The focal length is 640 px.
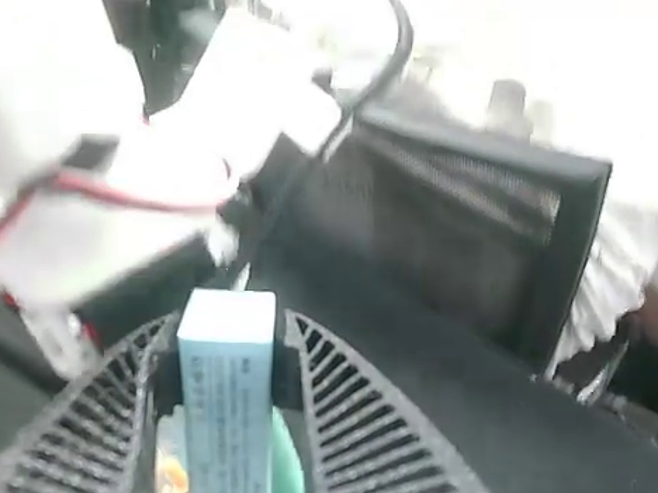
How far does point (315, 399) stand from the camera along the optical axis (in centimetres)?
11.0

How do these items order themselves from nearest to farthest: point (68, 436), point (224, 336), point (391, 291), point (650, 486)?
point (68, 436) < point (224, 336) < point (650, 486) < point (391, 291)

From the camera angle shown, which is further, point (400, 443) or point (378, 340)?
point (378, 340)

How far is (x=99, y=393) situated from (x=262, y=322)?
0.126 ft

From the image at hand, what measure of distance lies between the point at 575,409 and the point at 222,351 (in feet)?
1.36

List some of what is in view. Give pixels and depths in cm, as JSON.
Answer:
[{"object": "pale blue eraser", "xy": [227, 471], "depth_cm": 14.2}]

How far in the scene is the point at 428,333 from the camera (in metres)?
0.53

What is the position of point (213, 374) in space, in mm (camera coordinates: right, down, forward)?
(-24, 26, 129)

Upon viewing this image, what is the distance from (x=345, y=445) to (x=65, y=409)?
4.3 centimetres

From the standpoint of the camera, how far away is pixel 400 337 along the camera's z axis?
518 millimetres

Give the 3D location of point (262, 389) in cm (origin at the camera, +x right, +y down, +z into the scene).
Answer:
(-1.4, 3.0, 13.2)

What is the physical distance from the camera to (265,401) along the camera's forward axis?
13.4 cm

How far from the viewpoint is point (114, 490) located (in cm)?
8.5

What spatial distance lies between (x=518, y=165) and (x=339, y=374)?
0.46m

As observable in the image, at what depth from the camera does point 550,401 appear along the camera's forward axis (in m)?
0.48

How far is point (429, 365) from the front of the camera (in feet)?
1.62

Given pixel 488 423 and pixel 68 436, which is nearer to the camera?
pixel 68 436

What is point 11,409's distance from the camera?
0.39m
